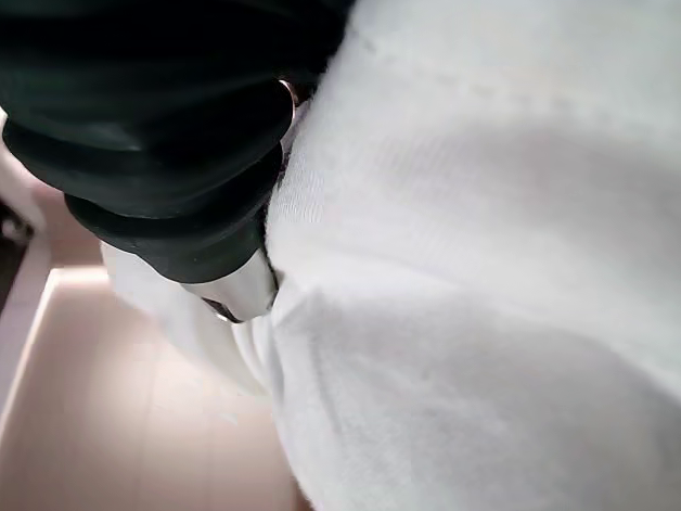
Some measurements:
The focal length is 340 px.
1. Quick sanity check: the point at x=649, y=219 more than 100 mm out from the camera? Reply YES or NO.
NO
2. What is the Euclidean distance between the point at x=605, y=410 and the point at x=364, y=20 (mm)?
Approx. 89 mm
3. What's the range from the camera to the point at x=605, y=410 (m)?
Approx. 0.070 m
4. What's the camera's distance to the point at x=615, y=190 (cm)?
Approx. 6.5 cm
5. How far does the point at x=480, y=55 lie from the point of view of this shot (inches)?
Approx. 2.4 in
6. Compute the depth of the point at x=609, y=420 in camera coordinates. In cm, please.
Approx. 7.0 cm
